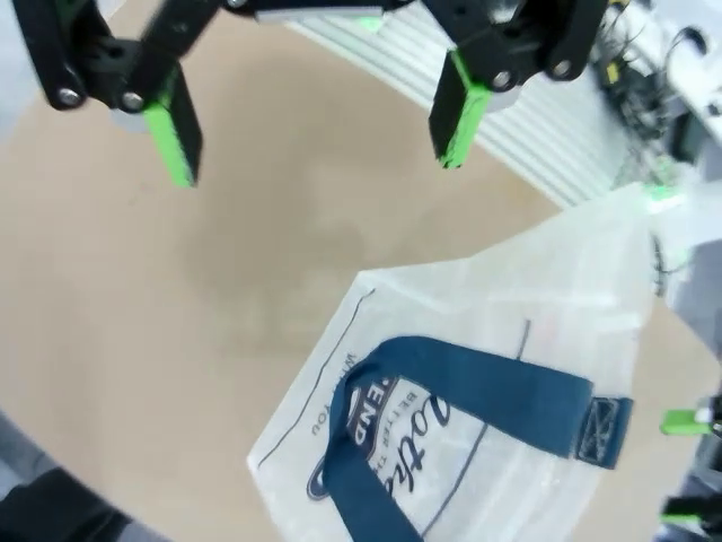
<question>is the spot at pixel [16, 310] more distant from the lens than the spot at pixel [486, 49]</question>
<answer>Yes.</answer>
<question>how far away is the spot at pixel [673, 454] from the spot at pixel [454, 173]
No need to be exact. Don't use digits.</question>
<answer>Twenty-eight inches.</answer>
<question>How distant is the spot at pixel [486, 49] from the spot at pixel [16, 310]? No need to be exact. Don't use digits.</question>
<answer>Twenty-one inches.</answer>
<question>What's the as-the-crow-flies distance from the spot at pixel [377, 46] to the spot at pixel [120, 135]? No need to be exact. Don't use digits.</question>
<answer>Thirteen inches.</answer>
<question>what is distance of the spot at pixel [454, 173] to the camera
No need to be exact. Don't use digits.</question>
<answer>Nineteen inches.</answer>
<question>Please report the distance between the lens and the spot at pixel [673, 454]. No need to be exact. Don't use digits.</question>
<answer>Twenty-three inches.</answer>
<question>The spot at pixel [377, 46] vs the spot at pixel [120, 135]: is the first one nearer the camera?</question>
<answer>No.</answer>
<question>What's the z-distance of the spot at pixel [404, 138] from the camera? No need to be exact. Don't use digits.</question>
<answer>Nineteen inches.</answer>
